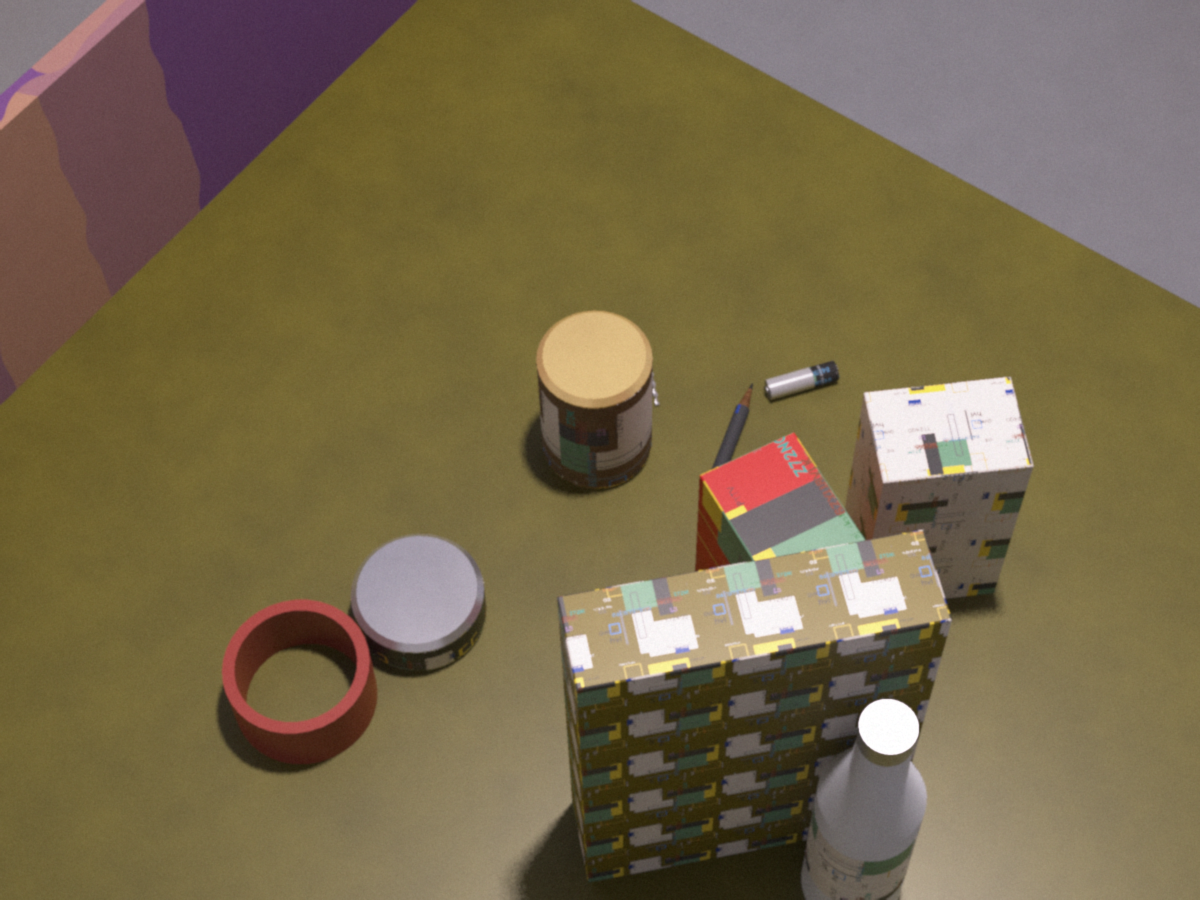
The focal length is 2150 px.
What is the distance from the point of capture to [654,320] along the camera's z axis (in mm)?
1511

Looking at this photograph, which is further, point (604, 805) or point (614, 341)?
point (614, 341)

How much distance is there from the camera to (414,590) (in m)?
1.36

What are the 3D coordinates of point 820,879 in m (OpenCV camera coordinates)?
(0.127, 0.248, 1.241)

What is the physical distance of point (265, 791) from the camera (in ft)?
4.38

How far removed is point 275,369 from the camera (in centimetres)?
149.5

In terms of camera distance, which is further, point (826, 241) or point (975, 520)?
point (826, 241)

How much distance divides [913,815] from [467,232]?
0.59 meters

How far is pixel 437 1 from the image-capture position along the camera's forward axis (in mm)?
1668

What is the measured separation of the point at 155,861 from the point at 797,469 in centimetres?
45.9

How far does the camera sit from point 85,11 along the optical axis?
102.54 inches

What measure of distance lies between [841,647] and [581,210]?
57.1cm

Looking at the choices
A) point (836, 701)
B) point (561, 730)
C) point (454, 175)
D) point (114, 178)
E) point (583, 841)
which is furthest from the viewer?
point (454, 175)

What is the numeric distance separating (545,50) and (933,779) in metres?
0.65

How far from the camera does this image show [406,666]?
4.482 ft

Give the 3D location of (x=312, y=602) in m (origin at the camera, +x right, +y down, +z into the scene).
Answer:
(-0.180, 0.096, 1.347)

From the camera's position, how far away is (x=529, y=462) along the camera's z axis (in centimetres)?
145.3

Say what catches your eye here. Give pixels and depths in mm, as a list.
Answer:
- can (419, 601): 1361 mm
